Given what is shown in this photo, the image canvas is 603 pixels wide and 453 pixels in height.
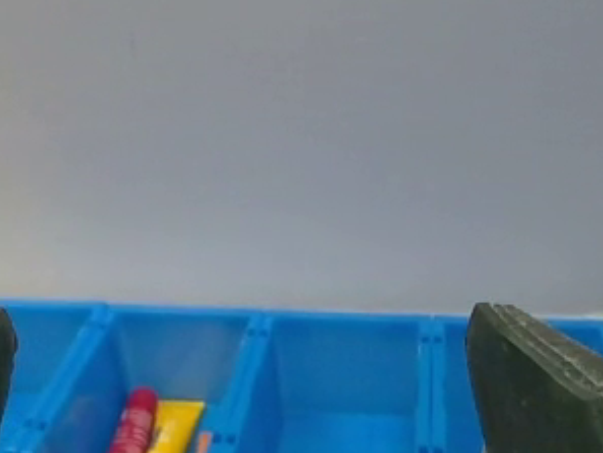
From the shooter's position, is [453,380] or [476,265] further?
[476,265]

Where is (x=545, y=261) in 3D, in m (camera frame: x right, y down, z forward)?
(0.266, 0.038, 0.883)

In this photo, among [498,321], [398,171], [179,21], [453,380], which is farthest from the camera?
[398,171]

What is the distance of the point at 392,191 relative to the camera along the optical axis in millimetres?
861

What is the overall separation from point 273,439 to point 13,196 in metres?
0.427

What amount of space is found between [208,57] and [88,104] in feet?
0.471

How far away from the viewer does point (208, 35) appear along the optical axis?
79.7 centimetres

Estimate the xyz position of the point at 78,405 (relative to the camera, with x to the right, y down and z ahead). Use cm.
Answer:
(-19.0, 15.1, 67.3)

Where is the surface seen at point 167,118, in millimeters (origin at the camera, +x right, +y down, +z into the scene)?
(-142, -114, 844)

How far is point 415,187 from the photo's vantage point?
2.808ft

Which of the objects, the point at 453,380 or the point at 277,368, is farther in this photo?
the point at 277,368

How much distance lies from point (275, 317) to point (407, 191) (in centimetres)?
22.2

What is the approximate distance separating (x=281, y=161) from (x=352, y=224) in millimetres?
106

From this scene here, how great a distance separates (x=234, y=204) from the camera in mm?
885

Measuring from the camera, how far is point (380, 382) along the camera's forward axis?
74.8cm

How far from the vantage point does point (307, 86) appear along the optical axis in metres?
0.813

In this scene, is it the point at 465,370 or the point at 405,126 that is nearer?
the point at 465,370

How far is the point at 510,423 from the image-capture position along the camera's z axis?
126mm

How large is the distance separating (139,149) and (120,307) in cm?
19.2

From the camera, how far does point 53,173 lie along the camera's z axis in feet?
2.912

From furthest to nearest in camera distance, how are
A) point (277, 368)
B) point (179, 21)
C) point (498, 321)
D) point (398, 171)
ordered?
point (398, 171) → point (179, 21) → point (277, 368) → point (498, 321)

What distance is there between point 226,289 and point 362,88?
29.0 centimetres

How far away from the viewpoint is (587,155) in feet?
2.695
